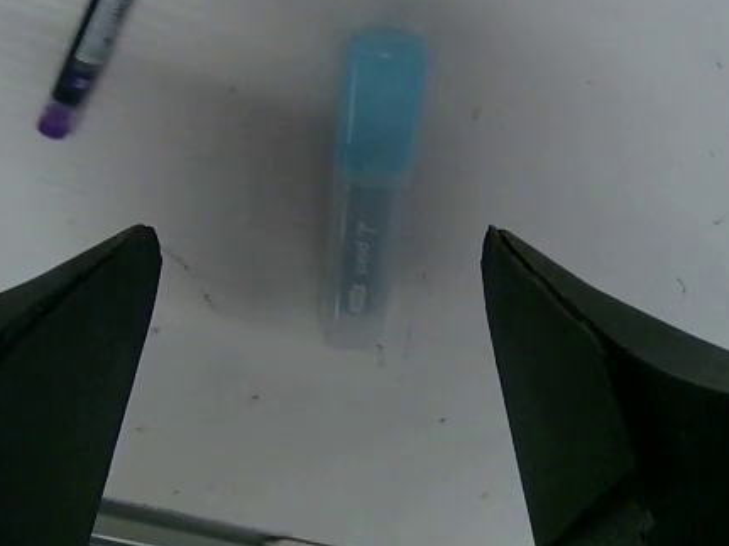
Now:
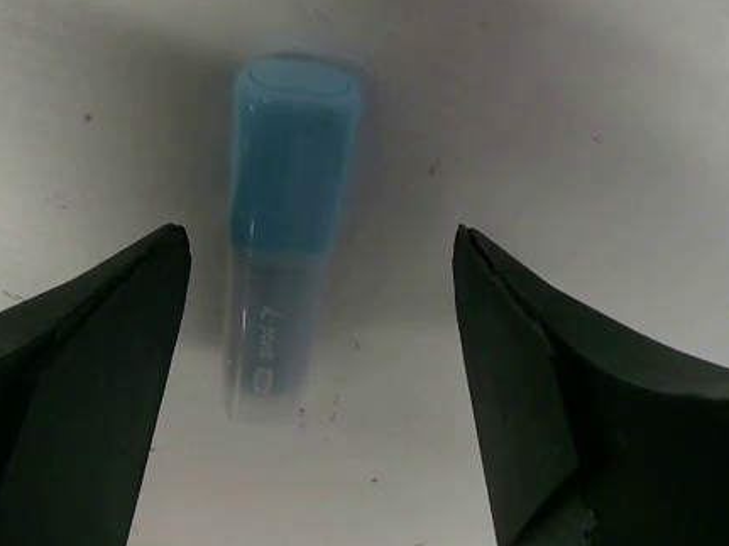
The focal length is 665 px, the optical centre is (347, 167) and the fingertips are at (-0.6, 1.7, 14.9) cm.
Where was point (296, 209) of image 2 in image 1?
[384, 134]
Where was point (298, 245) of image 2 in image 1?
[385, 166]
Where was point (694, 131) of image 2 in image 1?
[658, 72]
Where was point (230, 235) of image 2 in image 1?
[337, 157]
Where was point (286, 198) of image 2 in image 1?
[378, 125]
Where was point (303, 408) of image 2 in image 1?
[381, 343]
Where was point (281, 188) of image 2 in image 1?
[374, 117]
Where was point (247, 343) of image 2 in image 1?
[344, 263]
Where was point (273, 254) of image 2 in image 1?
[366, 175]
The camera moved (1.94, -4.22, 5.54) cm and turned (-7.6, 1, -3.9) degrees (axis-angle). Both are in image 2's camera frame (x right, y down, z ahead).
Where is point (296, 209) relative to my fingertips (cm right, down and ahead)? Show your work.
In image 1: (384, 134)
Lens distortion: small
Without the rotation = (384, 134) rotated by (7.6, -1, 3.9) degrees = (378, 47)
Shift in y = 47 - 209 = -162 px
Pixels from centre = 47 - 167 = -120 px
Depth = (focal length * move down - pixels from centre * move ahead) / shift = (665 * (-4.22) - (-120) * 5.54) / (-162) = (-2806.3 - (-664.8)) / (-162) = -2141.5 / (-162) = 13.2 cm
Right of the camera = (x - centre x) * depth / focal length = (296 - 347) * 13.2 / 665 = -1.0 cm
Down from the camera = (y - centre y) * depth / focal length = (209 - 167) * 13.2 / 665 = 0.8 cm
From the fingertips = (right, down, depth) - fingertips = (-1.0, 0.8, 13.2) - (-0.6, 1.7, 14.9) = (-0.4, -0.9, -1.7) cm
Between the fingers? no
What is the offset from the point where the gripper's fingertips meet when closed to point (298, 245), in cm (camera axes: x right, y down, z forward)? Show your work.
In image 1: (385, 166)
Lens distortion: small
Without the rotation = (385, 166) rotated by (7.6, -1, 3.9) degrees = (377, 80)
Shift in y = 80 - 245 = -165 px
Pixels from centre = 80 - 167 = -87 px
Depth = (focal length * move down - pixels from centre * move ahead) / shift = (665 * (-4.22) - (-87) * 5.54) / (-165) = (-2806.3 - (-481.98)) / (-165) = -2324.32 / (-165) = 14.1 cm
Right of the camera = (x - centre x) * depth / focal length = (298 - 347) * 14.1 / 665 = -1.0 cm
Down from the camera = (y - centre y) * depth / focal length = (245 - 167) * 14.1 / 665 = 1.7 cm
From the fingertips = (right, down, depth) - fingertips = (-1.0, 1.7, 14.1) - (-0.6, 1.7, 14.9) = (-0.4, 0.0, -0.8) cm
Between the fingers? yes
